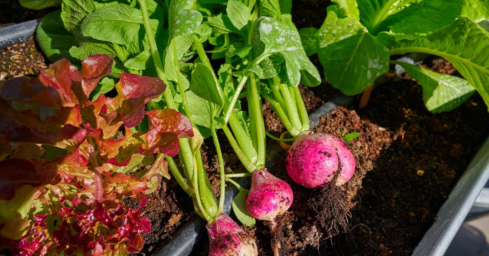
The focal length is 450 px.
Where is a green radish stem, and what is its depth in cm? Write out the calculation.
Location: (220, 165)
Opposite edges: (212, 111), (221, 212)
Apparent size = sqrt((221 - 212)^2 + (212 - 111)^2) = 101 px
Physical size: about 6.6 cm
Distance = focal length * physical size / apparent size = 450 * 6.6 / 101 = 29.4 cm
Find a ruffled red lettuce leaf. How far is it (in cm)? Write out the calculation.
Location: (137, 96)
Opposite edges: (124, 124), (147, 76)
Apparent size = sqrt((147 - 124)^2 + (124 - 76)^2) = 53 px
Physical size: about 3.0 cm
Distance = focal length * physical size / apparent size = 450 * 3.0 / 53 = 25.5 cm
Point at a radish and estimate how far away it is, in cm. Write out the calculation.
Location: (318, 160)
Opposite edges: (285, 158), (354, 162)
Apparent size = sqrt((354 - 285)^2 + (162 - 158)^2) = 69 px
Physical size: about 4.7 cm
Distance = focal length * physical size / apparent size = 450 * 4.7 / 69 = 30.7 cm
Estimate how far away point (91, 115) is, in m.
0.248
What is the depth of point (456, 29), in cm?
32.0
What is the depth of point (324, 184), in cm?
30.3
